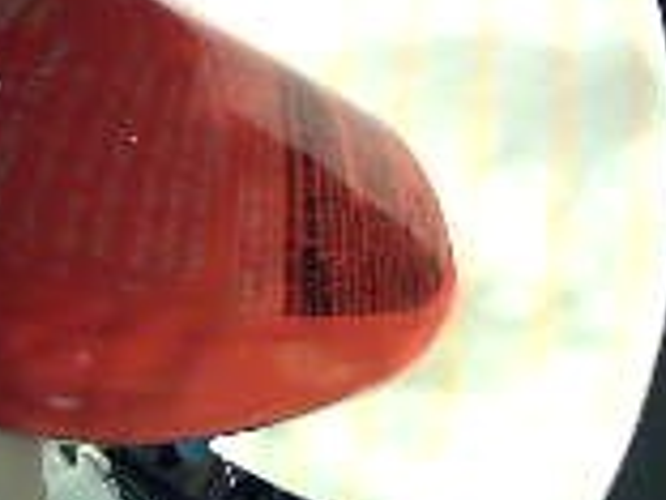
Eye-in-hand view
Query: Ranking the spot at pixel (569, 207) and the spot at pixel (429, 416) by distance from the camera, which comes out farther?
Result: The spot at pixel (429, 416) is more distant.
Query: Ranking the spot at pixel (403, 74) and the spot at pixel (309, 429) by distance from the camera, which comes out farther?
Result: The spot at pixel (309, 429) is more distant.
Query: Ranking the spot at pixel (599, 258) and the spot at pixel (390, 467) by distance from the camera, which comes out farther?
Result: The spot at pixel (390, 467) is more distant.
Query: Measure the straight-line distance from the spot at pixel (429, 416) to the spot at pixel (309, 429). In millimetres, please.
Result: Best guess: 120 millimetres.
Query: Quick one: depth of the spot at pixel (416, 23) (millimetres)?
Result: Depth: 240 millimetres.
Query: How long would a straight line from the spot at pixel (599, 258) to the spot at pixel (390, 467) be (millimetres)?
Result: Roughly 252 millimetres in a straight line.
